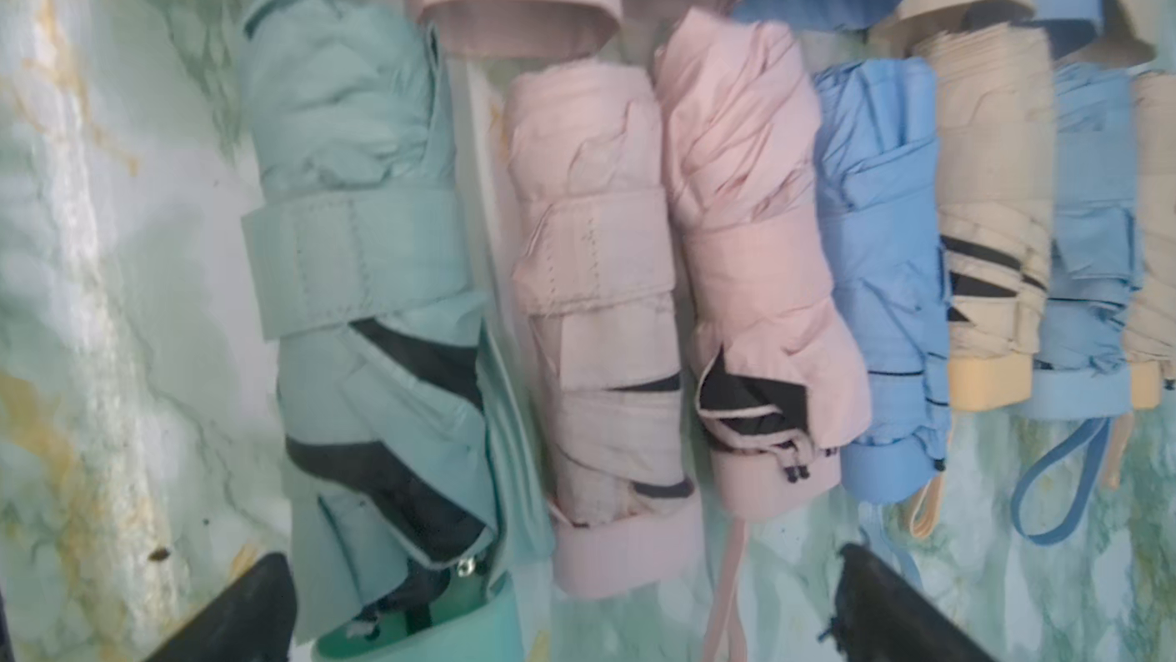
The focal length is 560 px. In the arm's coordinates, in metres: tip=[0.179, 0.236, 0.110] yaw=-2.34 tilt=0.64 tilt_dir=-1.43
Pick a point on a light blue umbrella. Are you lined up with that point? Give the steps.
Light blue umbrella: at (412, 476)
Going straight down, the gripper lands at: (463, 485)
Error right in the image ≈ -0.014 m
Error up in the image ≈ 0.004 m
Image right, in the arm's axes = (cos(yaw), sin(yaw)) = (cos(-2.34), sin(-2.34)) = (-0.696, -0.718)
Image up, in the arm's axes = (-sin(yaw), cos(yaw)) = (0.718, -0.696)
Move = error right × image right + error up × image up = -0.014 × (-0.696, -0.718) + 0.004 × (0.718, -0.696) = (0.013, 0.007) m
Goal = tip + move = (0.179, 0.236) + (0.013, 0.007) = (0.192, 0.243) m
Distance to move = √(0.013² + 0.007²) = 0.015 m
Lined up (within 0.02 m)? 0.015 < 0.02, so yes
